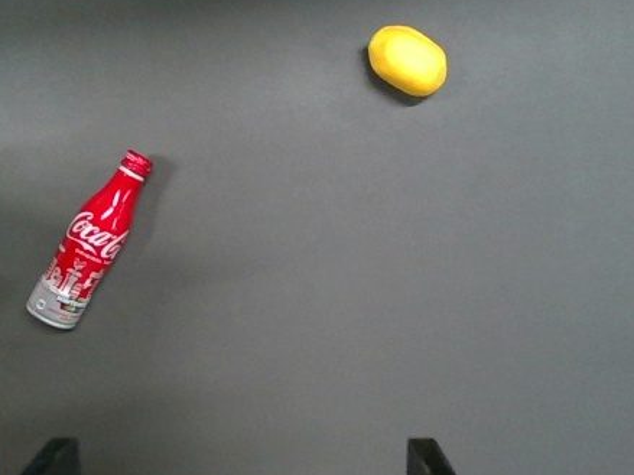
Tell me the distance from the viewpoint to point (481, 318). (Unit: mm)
~621 millimeters
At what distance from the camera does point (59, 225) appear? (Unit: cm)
~57 centimeters
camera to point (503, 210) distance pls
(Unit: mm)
~614 millimeters
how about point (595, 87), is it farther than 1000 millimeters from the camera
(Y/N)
N
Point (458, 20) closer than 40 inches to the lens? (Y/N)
Y
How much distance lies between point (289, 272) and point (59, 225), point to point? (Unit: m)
~0.25 meters
